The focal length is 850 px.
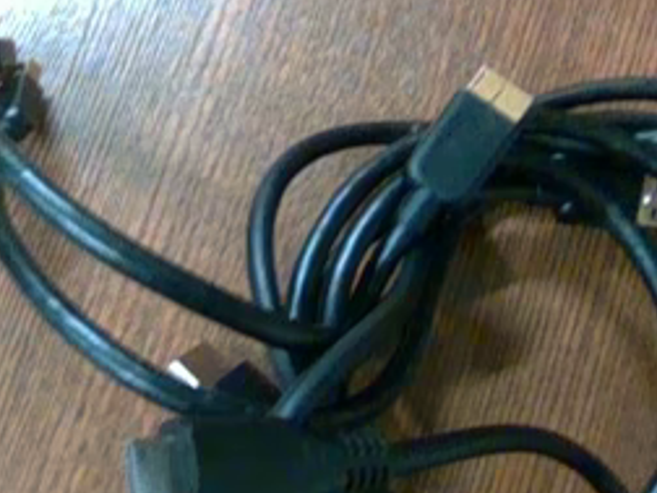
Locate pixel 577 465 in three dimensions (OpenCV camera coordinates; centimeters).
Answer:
(5.6, 5.0, 19.4)

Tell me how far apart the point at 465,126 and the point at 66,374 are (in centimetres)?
10.1

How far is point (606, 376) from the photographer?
207 mm

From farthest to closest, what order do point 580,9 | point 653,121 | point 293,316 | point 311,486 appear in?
point 580,9
point 653,121
point 293,316
point 311,486

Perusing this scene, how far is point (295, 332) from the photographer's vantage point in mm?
161

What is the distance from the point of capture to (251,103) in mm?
211

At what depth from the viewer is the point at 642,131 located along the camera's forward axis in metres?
0.198

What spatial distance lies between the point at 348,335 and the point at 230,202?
54 mm

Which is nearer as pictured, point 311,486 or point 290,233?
point 311,486

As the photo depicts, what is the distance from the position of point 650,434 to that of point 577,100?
81 millimetres

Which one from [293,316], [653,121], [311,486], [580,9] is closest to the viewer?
[311,486]

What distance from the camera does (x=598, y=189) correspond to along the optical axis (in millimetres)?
198

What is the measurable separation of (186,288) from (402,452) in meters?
0.057

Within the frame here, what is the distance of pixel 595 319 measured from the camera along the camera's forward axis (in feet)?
0.690

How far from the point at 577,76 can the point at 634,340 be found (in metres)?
0.069

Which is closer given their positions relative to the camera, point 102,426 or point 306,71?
point 102,426

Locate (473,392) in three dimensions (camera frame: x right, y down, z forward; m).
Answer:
(0.033, 0.034, 0.200)

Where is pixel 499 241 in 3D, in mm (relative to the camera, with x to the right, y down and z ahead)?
(41, -1, 212)

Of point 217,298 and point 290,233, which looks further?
point 290,233

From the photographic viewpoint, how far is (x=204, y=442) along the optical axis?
0.129 m

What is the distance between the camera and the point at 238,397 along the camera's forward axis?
0.169 meters

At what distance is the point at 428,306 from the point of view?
0.184m

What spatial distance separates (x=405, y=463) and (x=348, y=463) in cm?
2.0
